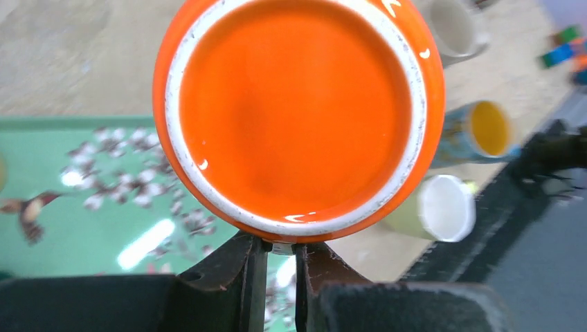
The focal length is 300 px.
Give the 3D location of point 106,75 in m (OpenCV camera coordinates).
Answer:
(-0.242, -0.118, 0.371)

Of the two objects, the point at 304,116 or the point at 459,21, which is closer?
the point at 304,116

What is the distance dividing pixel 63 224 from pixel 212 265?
1.151ft

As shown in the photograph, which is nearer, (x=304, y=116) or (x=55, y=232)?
(x=304, y=116)

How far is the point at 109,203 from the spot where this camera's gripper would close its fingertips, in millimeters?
295

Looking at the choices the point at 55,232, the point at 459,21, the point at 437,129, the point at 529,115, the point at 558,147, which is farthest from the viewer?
the point at 529,115

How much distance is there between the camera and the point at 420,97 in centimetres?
8.5

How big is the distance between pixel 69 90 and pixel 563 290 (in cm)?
86.2

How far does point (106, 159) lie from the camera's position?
35.5 cm

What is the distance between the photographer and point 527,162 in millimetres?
563

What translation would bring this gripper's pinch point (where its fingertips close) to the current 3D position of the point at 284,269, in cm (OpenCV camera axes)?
(-1.0, 11.2, 25.4)

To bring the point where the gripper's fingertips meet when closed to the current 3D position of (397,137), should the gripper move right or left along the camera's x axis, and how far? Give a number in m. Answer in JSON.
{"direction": "right", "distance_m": 0.038}

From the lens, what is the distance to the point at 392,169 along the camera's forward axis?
0.09 meters

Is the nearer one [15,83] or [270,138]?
[270,138]

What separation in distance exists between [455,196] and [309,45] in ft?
1.21

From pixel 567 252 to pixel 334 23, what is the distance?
735mm

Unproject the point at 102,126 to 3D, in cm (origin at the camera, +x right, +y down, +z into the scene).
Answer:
(-23.7, -5.1, 35.8)

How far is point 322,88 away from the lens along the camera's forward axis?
0.299 ft

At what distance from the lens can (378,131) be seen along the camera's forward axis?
9.2 centimetres

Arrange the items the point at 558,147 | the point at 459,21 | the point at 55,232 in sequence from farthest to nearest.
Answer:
the point at 558,147 → the point at 459,21 → the point at 55,232

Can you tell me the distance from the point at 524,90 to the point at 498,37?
0.12m

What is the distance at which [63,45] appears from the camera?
36.1 centimetres

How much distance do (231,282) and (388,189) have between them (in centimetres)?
5.2

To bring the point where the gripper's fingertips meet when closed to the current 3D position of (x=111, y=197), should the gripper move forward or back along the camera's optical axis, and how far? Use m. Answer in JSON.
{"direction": "forward", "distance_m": 0.202}

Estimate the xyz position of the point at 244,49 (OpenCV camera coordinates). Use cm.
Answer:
(-1.6, -3.6, 8.9)

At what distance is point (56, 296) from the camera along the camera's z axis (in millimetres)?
32

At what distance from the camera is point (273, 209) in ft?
0.32
